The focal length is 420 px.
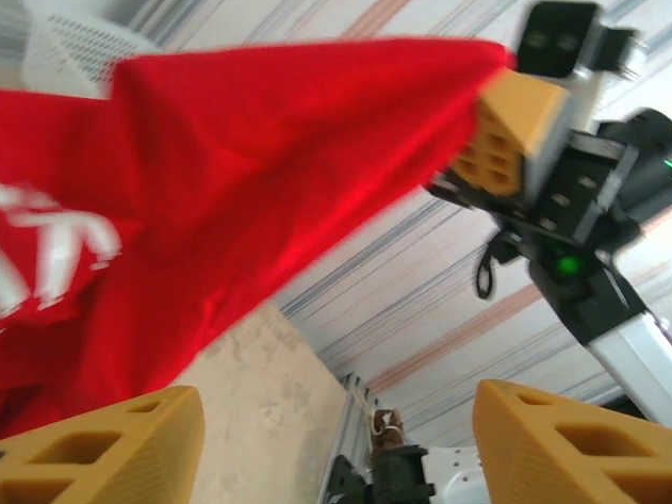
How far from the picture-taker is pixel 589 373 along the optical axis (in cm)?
74.4

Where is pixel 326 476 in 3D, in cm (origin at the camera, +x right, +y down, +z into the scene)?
(-1.4, 31.5, 58.1)

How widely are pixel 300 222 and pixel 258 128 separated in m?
0.04

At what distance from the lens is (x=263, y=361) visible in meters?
0.62

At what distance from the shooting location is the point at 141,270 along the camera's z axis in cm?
17.6

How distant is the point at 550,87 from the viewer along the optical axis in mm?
184

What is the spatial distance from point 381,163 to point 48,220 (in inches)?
5.26

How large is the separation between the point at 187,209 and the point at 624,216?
286mm

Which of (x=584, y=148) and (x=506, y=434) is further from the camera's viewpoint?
(x=584, y=148)

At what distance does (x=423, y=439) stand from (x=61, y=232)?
0.84m

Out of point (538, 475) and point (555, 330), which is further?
point (555, 330)

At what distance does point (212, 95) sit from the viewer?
0.509 ft

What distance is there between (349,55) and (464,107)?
55 millimetres

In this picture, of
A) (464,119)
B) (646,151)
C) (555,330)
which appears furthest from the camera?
(555,330)

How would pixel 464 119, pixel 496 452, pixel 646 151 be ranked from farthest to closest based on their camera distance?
pixel 646 151
pixel 464 119
pixel 496 452

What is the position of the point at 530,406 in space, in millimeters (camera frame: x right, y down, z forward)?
(36, 29, 77)

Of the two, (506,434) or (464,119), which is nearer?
(506,434)

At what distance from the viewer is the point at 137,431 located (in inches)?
2.76

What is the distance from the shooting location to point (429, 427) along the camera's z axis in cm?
83.4

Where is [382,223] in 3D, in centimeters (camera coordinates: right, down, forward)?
(8.3, -5.1, 74.1)

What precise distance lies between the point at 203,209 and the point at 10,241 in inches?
2.73

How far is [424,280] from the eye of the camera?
29.73 inches

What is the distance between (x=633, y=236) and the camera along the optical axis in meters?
0.29
